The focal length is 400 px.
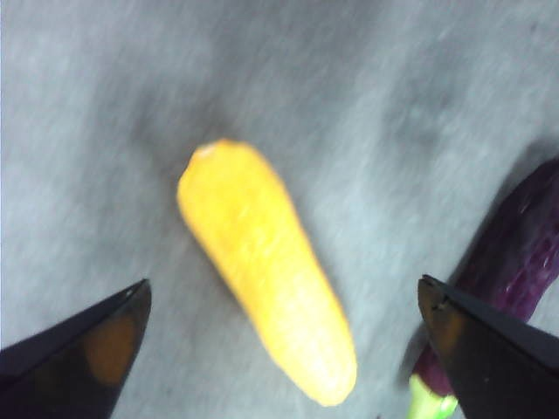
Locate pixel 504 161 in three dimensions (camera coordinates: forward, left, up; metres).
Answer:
(0.240, -0.131, 0.029)

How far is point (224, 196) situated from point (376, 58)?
11.8 cm

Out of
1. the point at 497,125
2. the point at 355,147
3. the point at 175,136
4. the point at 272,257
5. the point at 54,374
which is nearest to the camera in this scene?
the point at 54,374

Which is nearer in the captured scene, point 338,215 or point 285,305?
point 285,305

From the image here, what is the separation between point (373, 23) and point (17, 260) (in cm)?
20.7

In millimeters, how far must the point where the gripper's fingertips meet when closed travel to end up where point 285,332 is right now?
49

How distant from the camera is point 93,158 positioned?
0.180 m

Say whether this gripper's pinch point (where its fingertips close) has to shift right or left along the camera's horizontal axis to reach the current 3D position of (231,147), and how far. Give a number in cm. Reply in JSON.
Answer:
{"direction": "left", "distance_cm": 2.3}

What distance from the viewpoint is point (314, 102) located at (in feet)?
0.675

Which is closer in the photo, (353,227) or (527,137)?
(353,227)

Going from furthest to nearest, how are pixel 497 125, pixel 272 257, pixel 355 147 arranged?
pixel 497 125
pixel 355 147
pixel 272 257

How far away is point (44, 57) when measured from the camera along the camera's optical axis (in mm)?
172

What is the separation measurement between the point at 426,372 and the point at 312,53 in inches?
6.97

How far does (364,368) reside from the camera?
8.88 inches

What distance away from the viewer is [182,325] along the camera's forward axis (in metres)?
0.196

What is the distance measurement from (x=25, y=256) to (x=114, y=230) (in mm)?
38

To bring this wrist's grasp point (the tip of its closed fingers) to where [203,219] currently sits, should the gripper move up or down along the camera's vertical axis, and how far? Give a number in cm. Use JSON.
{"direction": "up", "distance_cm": 2.3}

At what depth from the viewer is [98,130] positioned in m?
0.180

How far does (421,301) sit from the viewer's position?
0.440 feet

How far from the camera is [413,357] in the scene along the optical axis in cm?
23.4

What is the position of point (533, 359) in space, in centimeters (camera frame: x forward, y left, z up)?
(8.2, -5.1, -3.1)

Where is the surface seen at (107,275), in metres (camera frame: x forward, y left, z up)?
(0.186, 0.083, -0.030)

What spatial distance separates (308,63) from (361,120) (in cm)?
4.0

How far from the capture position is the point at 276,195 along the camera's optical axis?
0.166 metres

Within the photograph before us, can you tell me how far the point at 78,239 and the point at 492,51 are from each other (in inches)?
9.61

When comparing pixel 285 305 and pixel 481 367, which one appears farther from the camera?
pixel 285 305

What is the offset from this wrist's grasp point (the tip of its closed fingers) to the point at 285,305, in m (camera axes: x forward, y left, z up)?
(0.038, 0.000, -0.015)
